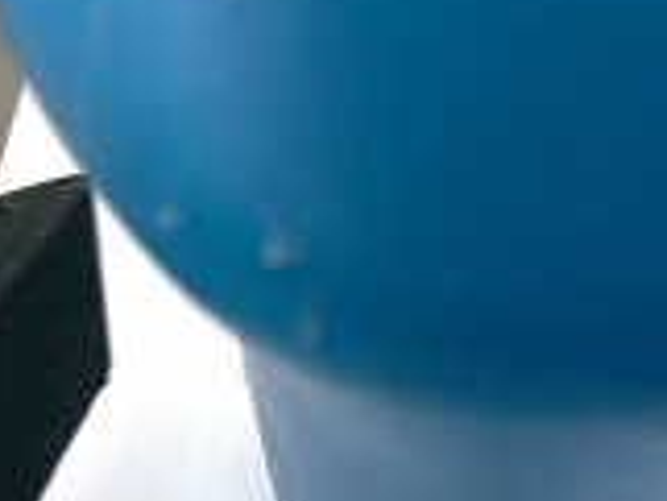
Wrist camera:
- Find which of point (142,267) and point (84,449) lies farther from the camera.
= point (142,267)
